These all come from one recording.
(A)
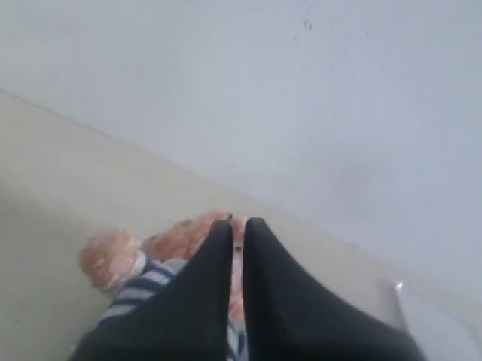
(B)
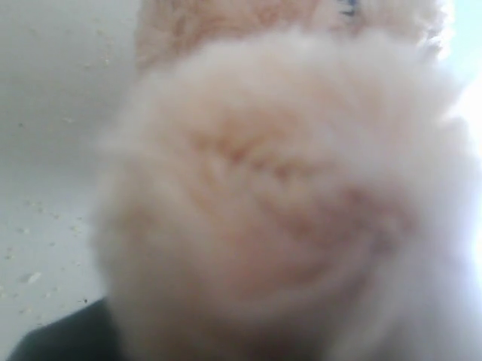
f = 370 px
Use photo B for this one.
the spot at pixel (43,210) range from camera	17cm.
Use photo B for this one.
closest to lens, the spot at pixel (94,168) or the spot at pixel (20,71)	The spot at pixel (20,71).
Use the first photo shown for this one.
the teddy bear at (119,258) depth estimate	28cm.
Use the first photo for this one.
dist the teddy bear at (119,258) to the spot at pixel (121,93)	44cm.
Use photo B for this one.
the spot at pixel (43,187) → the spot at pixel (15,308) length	5cm.
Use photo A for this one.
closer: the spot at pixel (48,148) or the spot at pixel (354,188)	The spot at pixel (48,148).
